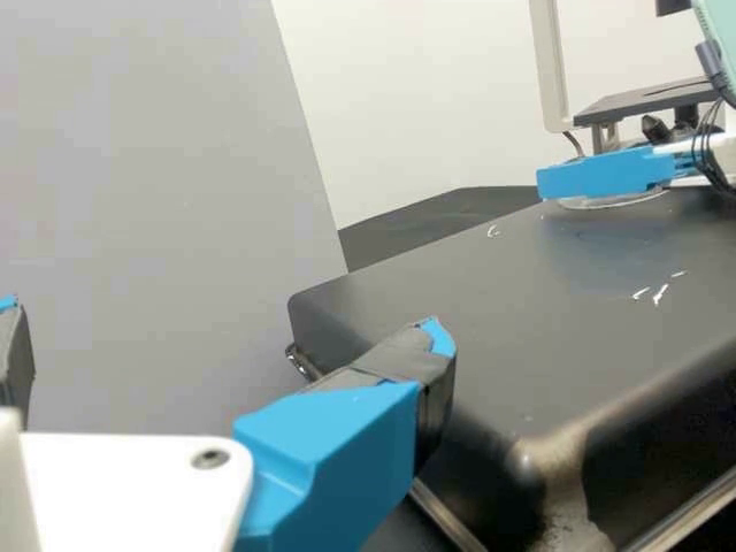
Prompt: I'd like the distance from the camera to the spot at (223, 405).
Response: Approximately 13.8 inches.

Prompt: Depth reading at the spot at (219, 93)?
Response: Depth: 13.3 inches.

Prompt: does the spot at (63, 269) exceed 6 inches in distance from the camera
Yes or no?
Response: Yes

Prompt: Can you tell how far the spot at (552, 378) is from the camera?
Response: Somewhere near 7.0 inches.

